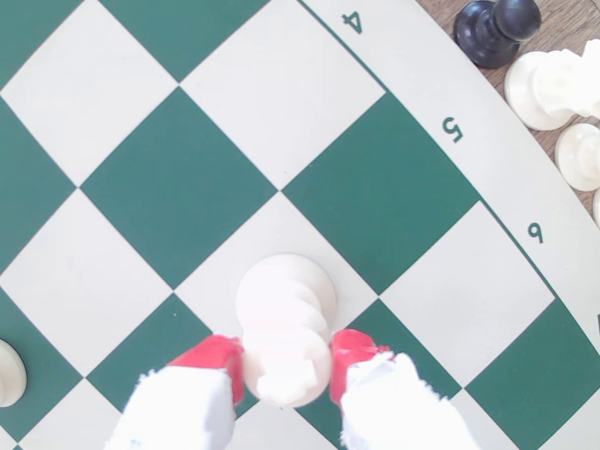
Question: In the actual world, the surface at (570,223) is how far from the surface at (368,130), in inches?
Answer: 2.5

Question: How much distance separates the camera from the surface at (425,61), in inches?
Answer: 5.9

Question: Camera-to-surface at (368,130) range, in inches?
Answer: 5.9

Question: What's the z-distance of the surface at (89,231) from the camera, in inches?
Answer: 6.0

